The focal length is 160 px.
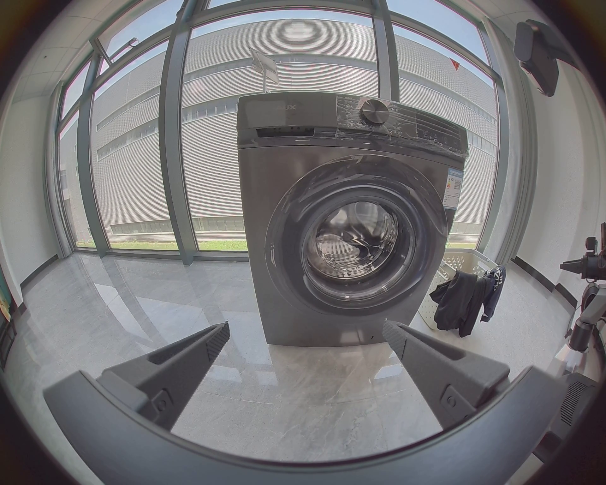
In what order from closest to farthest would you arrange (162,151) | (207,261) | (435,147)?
(435,147)
(162,151)
(207,261)

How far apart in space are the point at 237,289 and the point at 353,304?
2.409ft

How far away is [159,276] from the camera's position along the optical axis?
3.324ft

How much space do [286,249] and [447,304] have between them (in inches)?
26.56

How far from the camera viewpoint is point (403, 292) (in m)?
0.472

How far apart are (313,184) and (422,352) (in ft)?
1.126

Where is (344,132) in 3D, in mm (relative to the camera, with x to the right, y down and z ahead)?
(86, -225, 292)

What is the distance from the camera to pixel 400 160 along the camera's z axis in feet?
1.029

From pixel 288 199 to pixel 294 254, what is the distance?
0.143 metres

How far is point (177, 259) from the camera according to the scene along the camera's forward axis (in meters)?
1.241

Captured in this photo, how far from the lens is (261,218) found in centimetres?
38.7

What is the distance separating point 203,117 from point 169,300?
1234 mm

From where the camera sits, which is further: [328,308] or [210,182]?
[210,182]

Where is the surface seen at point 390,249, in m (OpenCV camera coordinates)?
(0.252, 0.020, 0.436)

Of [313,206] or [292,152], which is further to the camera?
[313,206]

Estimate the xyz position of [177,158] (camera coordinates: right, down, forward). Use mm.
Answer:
(-907, -612, 935)

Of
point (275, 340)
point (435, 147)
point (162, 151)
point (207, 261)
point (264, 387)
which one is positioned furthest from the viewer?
point (207, 261)

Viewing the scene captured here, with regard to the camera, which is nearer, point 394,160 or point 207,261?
point 394,160

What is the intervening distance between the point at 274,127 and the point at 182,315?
0.966 m

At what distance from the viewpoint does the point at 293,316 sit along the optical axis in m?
0.523

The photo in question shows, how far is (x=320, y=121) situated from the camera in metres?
0.283

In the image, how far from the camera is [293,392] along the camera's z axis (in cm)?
44.8

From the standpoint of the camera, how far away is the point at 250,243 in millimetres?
417
